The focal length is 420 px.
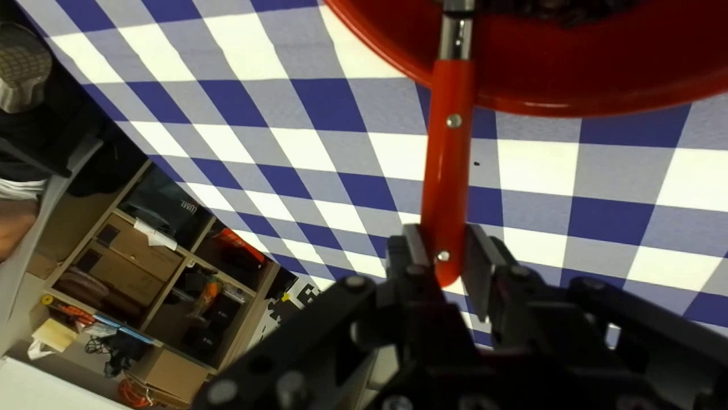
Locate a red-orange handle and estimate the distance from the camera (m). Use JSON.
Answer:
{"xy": [449, 154], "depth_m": 0.153}

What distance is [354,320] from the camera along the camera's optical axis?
107 millimetres

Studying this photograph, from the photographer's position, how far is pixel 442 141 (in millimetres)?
153

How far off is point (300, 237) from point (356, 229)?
0.297 ft

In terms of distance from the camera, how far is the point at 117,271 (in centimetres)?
171.1

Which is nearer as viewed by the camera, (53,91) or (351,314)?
(351,314)

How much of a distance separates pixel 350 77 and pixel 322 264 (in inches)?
11.84

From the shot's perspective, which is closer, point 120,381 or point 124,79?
point 124,79

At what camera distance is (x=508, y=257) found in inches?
5.54

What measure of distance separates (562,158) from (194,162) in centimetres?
32.7

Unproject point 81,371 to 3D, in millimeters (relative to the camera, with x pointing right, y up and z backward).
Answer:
(-1198, -707, -1773)

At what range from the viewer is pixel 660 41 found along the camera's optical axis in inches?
5.25

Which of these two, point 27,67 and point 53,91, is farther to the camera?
point 53,91

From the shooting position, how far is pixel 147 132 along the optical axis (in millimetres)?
392

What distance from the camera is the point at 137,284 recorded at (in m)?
1.74

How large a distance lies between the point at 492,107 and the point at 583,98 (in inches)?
1.21

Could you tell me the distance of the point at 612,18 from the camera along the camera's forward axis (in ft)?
0.48

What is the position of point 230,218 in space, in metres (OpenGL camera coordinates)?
(-0.157, -0.017, -0.493)
